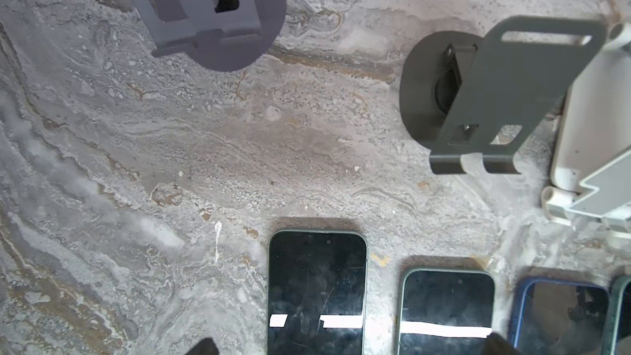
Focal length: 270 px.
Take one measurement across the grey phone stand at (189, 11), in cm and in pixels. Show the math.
Physical size ≈ 8.8 cm
Edge pixels: (138, 11), (284, 11)
Apparent size = 284 − 138 = 146 px
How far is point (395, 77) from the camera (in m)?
0.196
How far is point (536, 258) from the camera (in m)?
0.213
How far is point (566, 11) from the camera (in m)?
0.201
